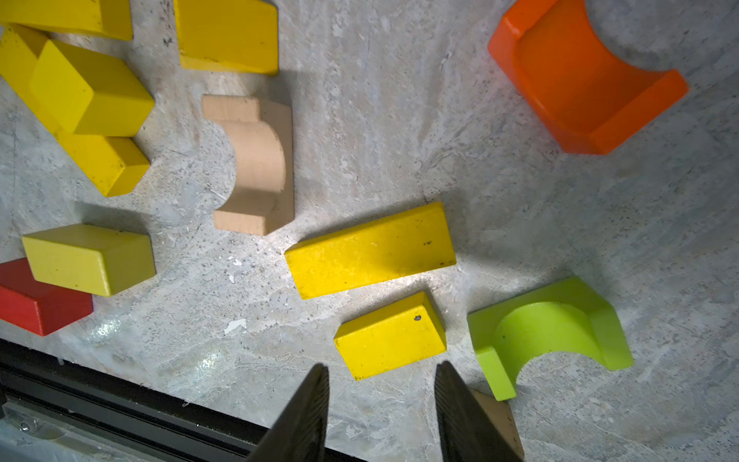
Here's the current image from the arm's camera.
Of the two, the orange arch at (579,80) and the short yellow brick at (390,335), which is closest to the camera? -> the orange arch
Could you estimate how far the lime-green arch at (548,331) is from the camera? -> 136 mm
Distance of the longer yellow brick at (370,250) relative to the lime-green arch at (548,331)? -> 101 mm
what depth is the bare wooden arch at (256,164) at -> 136 mm
